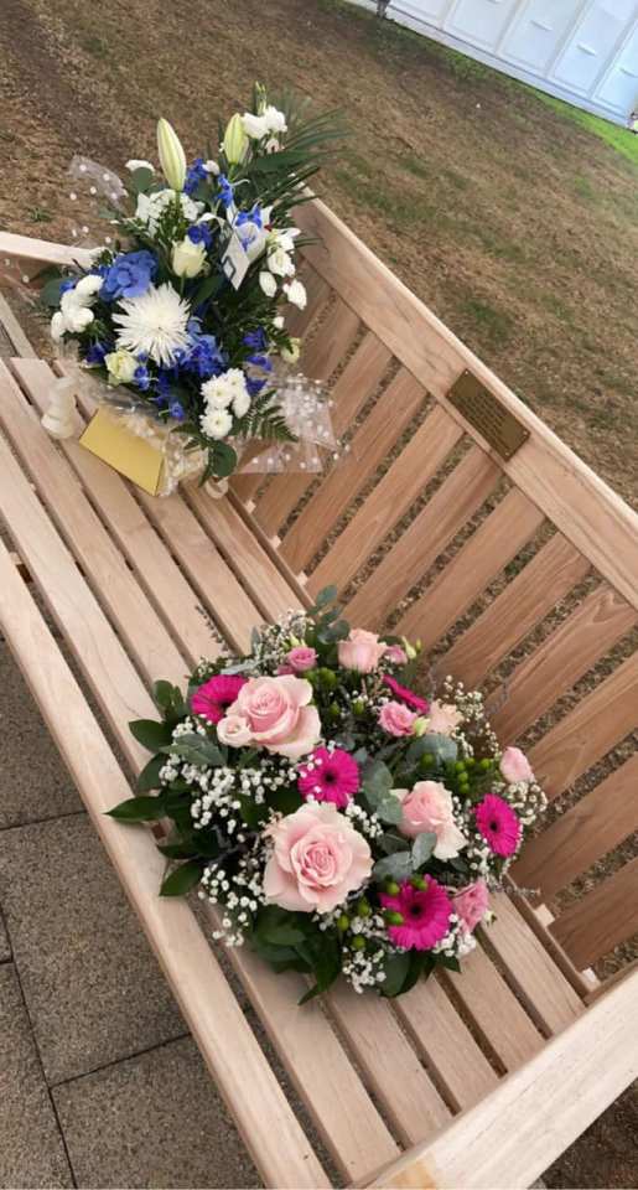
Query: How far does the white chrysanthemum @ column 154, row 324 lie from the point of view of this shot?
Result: 1.39m or so.
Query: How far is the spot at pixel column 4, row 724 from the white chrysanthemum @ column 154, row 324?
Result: Roughly 0.62m in a straight line.
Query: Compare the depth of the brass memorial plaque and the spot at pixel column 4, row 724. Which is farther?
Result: The spot at pixel column 4, row 724 sits farther back.
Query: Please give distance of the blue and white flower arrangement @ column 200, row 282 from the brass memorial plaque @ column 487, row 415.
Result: About 0.40m.
